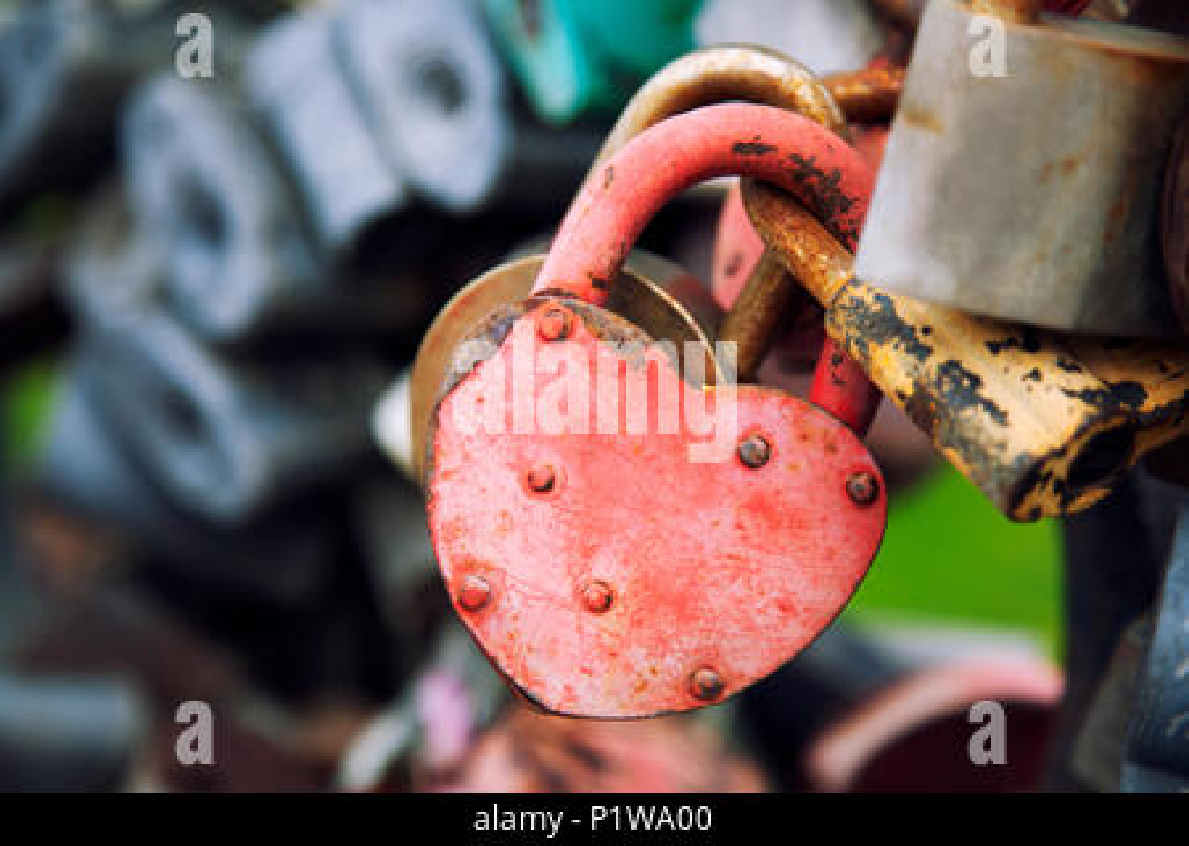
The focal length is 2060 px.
Operator: Does the width of the rusty metal padlock near column 638, row 503 exceed 37 millimetres?
A. Yes
B. No
Robot: A. Yes
Operator: camera to the padlock shackle near column 693, row 165 distance pls
A. 510 millimetres
B. 152 millimetres
C. 279 millimetres
D. 83 millimetres
Robot: C. 279 millimetres
Operator: Is the padlock shackle near column 693, row 165's width bigger than 60 millimetres?
A. Yes
B. No
Robot: B. No
Operator: Give the depth of the rusty metal padlock near column 638, row 503 relative to the camera.
A. 66 millimetres
B. 135 millimetres
C. 276 millimetres
D. 32 millimetres
Robot: C. 276 millimetres
